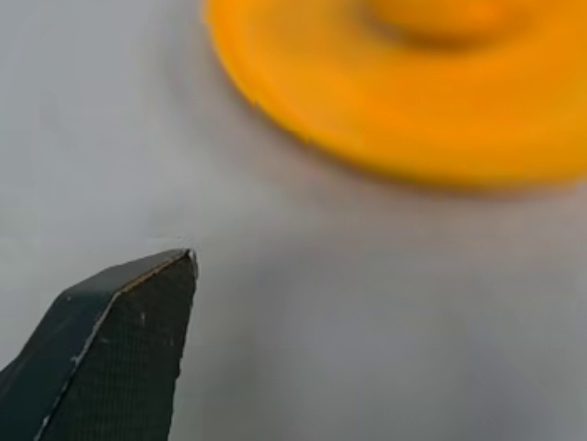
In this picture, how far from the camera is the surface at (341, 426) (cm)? ~14.9 cm
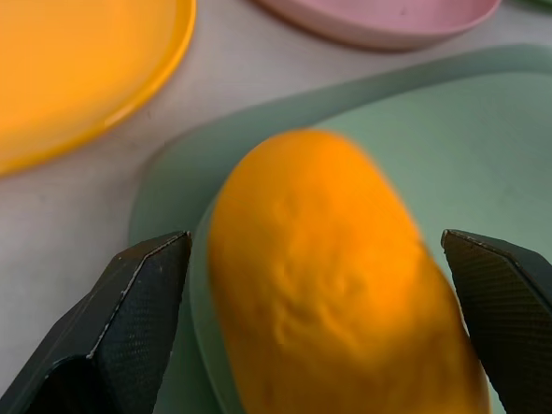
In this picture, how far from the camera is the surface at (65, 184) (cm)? ~13.4 cm
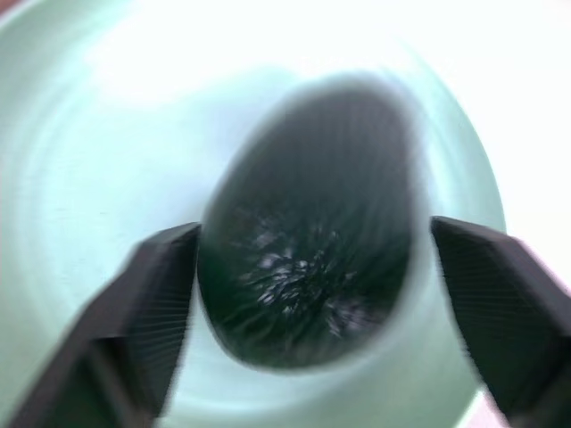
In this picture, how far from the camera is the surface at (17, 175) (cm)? ~10.7 cm
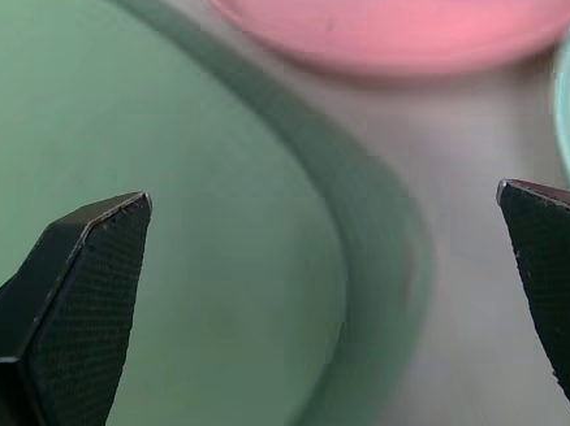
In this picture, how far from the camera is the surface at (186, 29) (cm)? ~22.8 cm
